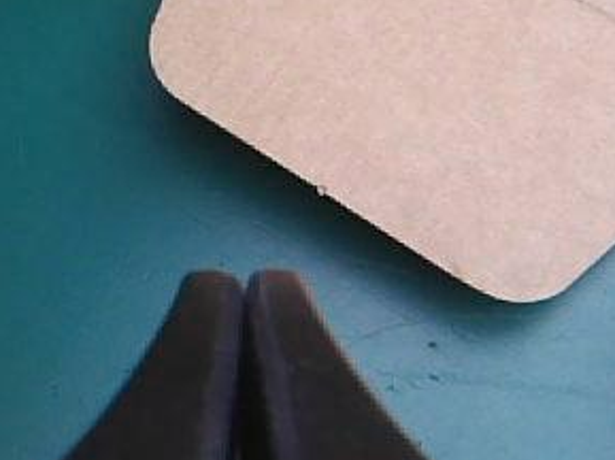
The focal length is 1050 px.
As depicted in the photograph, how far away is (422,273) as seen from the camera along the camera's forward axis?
0.963ft

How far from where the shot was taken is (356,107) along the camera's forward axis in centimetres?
29.1

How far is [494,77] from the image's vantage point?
295mm

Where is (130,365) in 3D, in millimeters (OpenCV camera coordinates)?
(-47, 36, 287)

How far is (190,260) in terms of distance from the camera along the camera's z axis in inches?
11.63

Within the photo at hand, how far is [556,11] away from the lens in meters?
0.30

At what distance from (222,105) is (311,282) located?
0.05m

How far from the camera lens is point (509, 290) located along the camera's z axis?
275mm

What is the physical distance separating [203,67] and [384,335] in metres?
0.09

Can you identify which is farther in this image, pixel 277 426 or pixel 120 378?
pixel 120 378

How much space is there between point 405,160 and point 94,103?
9.5cm

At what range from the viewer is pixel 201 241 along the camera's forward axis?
297 millimetres

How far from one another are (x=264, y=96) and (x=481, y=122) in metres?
0.06

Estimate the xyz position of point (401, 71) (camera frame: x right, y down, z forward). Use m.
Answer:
(0.026, -0.044, 0.295)

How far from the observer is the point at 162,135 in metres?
0.31

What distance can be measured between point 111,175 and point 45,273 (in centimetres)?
3.3

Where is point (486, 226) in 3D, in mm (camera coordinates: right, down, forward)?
(46, -1, 281)

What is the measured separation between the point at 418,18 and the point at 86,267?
118mm

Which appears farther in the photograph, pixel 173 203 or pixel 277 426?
pixel 173 203

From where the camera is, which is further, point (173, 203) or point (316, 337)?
point (173, 203)

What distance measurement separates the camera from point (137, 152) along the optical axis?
1.001 ft
